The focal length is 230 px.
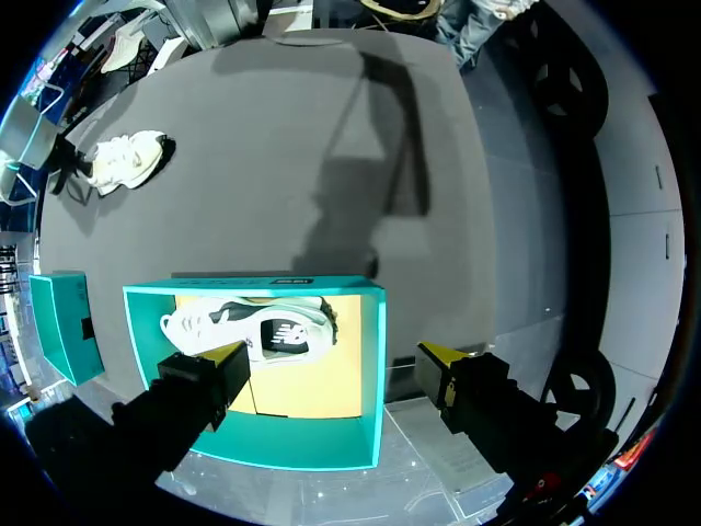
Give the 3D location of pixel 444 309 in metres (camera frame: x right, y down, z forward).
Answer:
(0.189, 0.088, 0.399)

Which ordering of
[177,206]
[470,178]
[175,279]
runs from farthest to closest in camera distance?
[470,178] → [177,206] → [175,279]

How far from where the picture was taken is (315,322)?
0.297 meters

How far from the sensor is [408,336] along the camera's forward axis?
1.299 feet

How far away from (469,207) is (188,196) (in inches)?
21.41

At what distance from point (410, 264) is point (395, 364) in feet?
0.614

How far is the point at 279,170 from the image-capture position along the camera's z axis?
372 millimetres

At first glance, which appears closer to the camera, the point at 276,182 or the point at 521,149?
the point at 276,182

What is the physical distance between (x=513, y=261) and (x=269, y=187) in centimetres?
147.5

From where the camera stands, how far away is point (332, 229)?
1.250ft

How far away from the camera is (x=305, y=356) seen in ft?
0.977

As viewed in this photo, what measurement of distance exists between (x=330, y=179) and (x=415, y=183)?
153 millimetres

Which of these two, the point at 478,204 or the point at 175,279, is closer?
the point at 175,279

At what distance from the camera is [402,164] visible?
15.16 inches

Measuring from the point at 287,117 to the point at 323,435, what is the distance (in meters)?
0.590

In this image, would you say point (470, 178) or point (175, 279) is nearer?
point (175, 279)

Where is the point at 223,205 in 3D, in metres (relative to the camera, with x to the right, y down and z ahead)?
(-0.212, -0.101, 0.368)

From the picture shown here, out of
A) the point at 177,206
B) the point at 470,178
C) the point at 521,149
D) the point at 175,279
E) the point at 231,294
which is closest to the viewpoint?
the point at 231,294

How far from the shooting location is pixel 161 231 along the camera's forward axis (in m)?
0.360

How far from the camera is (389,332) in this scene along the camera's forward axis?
39.3cm

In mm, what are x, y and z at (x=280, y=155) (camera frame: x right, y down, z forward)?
(-110, -190, 371)

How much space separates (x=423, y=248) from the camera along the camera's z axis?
392mm

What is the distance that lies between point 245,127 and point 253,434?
57.6 cm
